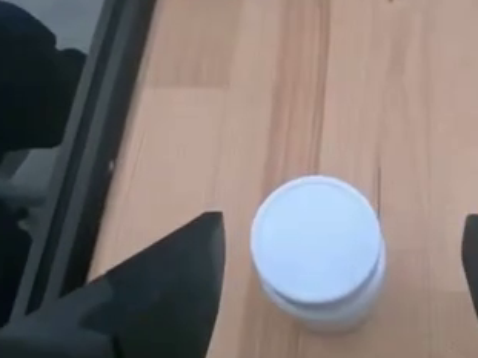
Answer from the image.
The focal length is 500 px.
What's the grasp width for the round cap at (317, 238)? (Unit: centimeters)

3.4 cm or so.

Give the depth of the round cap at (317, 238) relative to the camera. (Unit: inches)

It's roughly 5.3 in from the lens.

